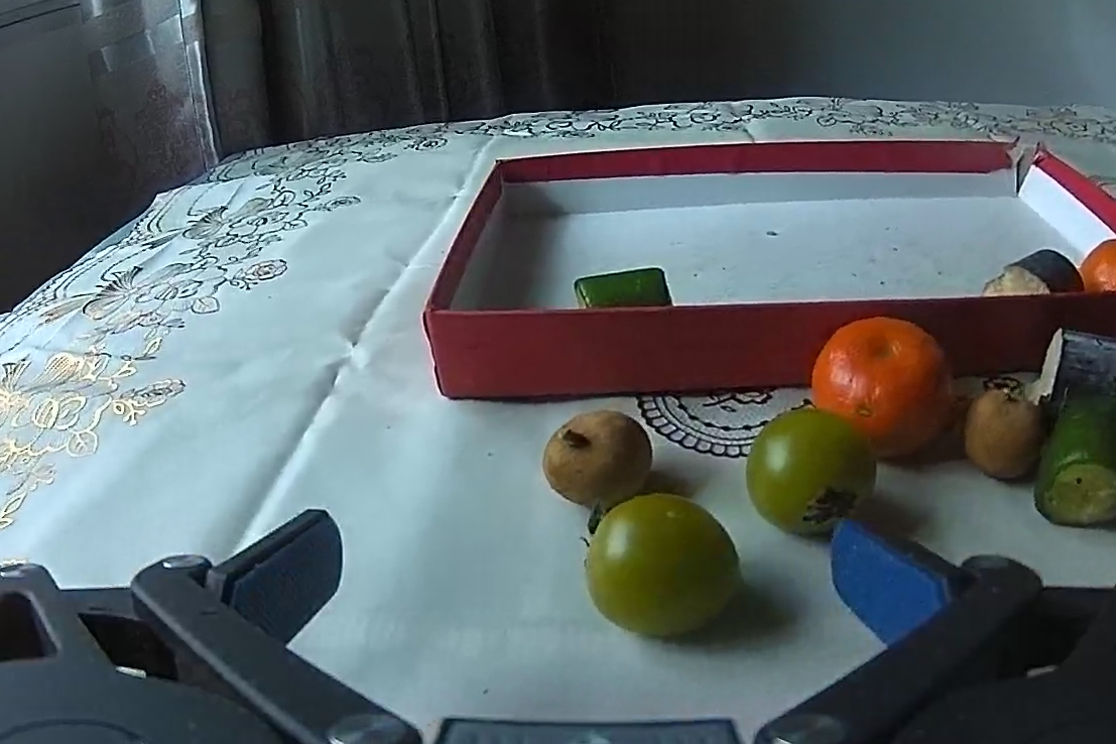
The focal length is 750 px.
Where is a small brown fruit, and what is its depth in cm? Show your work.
Position in the image: (596, 459)
Opposite edges: (549, 483), (646, 433)
Size in the image = √((646 − 549)² + (483 − 433)²) = 109 px
Real size ≈ 3.0 cm
Distance = focal length × real size ÷ size in the image = 750 × 3.0 ÷ 109 = 20.6 cm
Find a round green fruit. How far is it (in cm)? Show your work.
Position in the image: (809, 468)
Opposite edges: (762, 515), (851, 426)
Size in the image = √((851 − 762)² + (515 − 426)²) = 126 px
Real size ≈ 3.2 cm
Distance = focal length × real size ÷ size in the image = 750 × 3.2 ÷ 126 = 19.0 cm
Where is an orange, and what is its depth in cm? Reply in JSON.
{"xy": [881, 372], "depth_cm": 20.5}
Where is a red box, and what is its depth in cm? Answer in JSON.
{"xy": [506, 331], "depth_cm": 24.2}
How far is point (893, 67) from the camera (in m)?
1.106
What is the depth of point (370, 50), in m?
0.827
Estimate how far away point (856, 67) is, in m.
1.136
